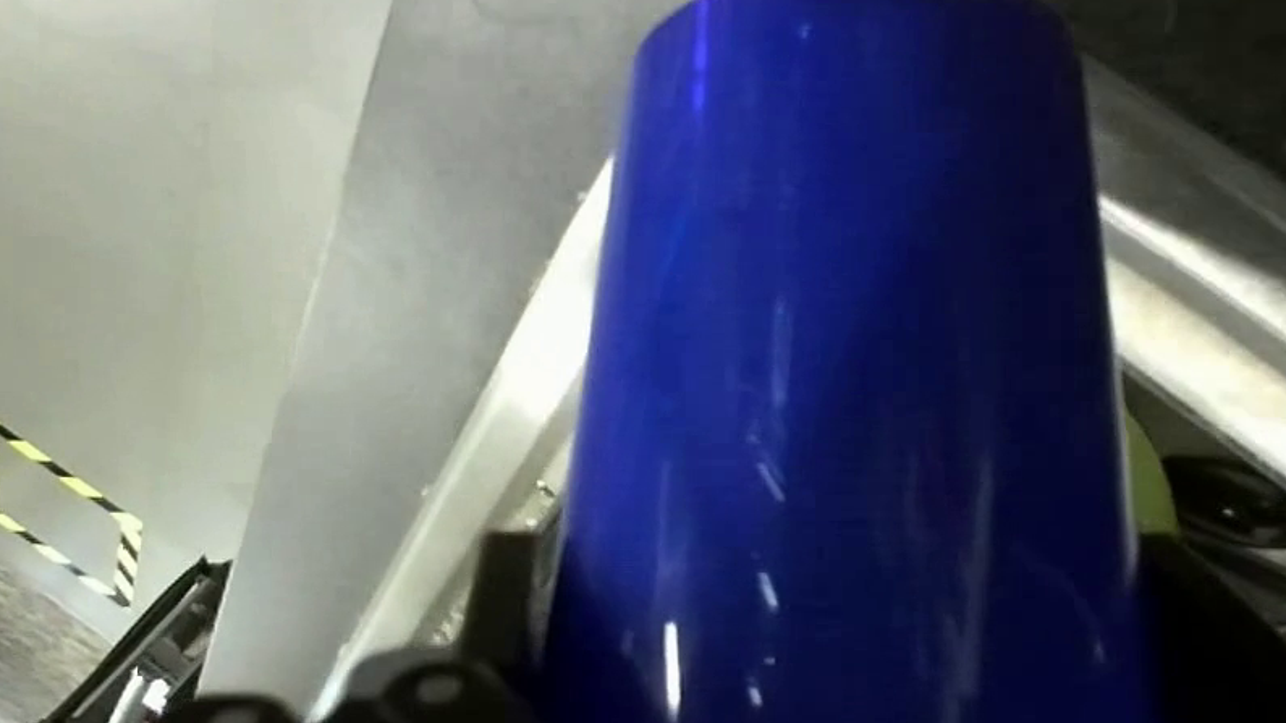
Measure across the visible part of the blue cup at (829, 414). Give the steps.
Physical size: about 6.0 cm
Opposite edges: (581, 414), (1118, 414)
Apparent size = 1118 - 581 = 537 px
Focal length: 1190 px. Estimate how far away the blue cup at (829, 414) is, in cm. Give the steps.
Depth = focal length * physical size / apparent size = 1190 * 6.0 / 537 = 13.3 cm
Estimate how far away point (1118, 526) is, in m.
0.127
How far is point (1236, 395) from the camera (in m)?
0.219
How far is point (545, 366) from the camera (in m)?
0.299
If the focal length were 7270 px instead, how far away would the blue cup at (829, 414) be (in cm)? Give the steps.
Depth = focal length * physical size / apparent size = 7270 * 6.0 / 537 = 81.2 cm
